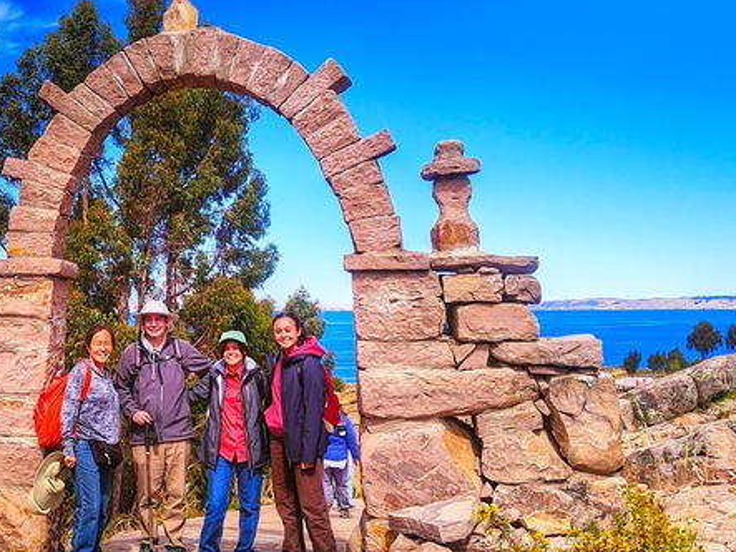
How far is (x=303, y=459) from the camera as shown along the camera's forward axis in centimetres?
546

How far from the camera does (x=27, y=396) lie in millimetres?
5735

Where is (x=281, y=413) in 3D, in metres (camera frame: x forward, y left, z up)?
(5.64, 0.62, -0.98)

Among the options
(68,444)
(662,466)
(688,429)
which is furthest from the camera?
(688,429)

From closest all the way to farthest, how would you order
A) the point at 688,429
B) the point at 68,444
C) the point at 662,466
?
the point at 68,444
the point at 662,466
the point at 688,429

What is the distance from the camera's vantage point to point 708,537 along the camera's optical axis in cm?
528

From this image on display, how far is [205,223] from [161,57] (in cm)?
754

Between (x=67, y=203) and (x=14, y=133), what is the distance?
10743 mm

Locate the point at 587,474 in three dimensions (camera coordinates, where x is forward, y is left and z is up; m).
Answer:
(5.81, -1.51, -1.38)

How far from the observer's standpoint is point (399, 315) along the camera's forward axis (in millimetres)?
5848

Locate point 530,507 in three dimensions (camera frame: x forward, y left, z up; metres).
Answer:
(5.66, -1.10, -1.59)

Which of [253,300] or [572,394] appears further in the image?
[253,300]

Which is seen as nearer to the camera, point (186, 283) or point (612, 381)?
point (612, 381)

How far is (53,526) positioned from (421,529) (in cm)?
274

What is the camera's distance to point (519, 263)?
19.5ft

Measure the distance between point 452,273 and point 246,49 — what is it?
2.34 m

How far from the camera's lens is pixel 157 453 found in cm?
565

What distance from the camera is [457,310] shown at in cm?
591

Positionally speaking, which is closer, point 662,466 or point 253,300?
point 662,466

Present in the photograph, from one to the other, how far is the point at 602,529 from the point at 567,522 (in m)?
0.52

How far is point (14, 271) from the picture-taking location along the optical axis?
5.80 m

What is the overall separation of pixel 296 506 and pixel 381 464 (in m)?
0.70

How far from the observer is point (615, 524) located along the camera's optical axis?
14.9 ft
